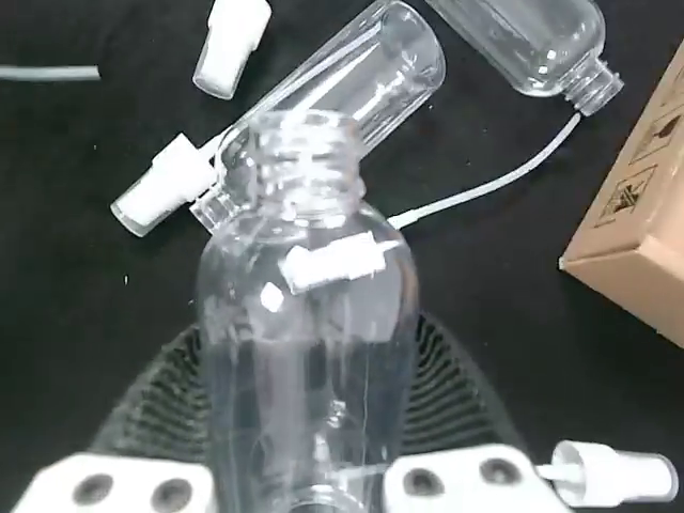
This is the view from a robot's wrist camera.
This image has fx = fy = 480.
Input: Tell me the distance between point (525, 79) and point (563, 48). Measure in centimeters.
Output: 1.9 centimeters
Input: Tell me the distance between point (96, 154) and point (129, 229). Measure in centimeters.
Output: 3.4 centimeters
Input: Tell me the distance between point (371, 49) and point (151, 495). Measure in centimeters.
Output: 18.0 centimeters
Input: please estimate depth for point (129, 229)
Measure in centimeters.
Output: 19.8 centimeters
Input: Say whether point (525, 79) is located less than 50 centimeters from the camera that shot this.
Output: yes
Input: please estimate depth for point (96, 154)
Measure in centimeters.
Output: 20.0 centimeters
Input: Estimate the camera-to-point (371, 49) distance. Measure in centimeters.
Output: 20.0 centimeters
